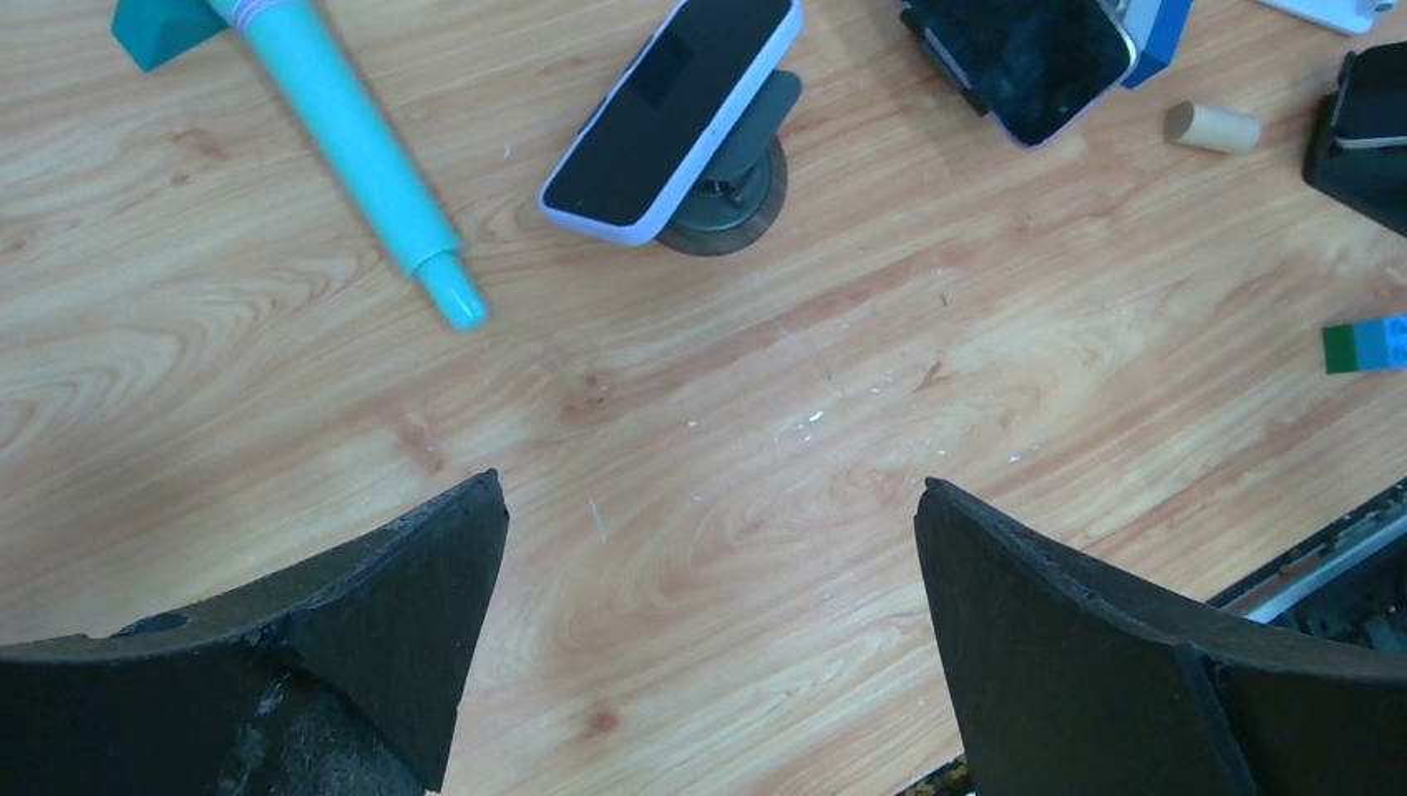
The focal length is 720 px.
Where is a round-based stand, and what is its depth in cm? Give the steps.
Position in the image: (730, 208)
Edge pixels: (669, 246), (787, 174)
Size in pixels = sqrt((787 - 669)^2 + (246 - 174)^2) = 138 px
Physical size ≈ 7.9 cm
Distance from the camera = focal length * physical size / size in pixels = 720 * 7.9 / 138 = 41.2 cm
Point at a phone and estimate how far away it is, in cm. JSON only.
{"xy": [652, 133], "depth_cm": 33.2}
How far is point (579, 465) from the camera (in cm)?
37.5
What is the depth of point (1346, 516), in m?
0.472
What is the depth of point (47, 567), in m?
0.325
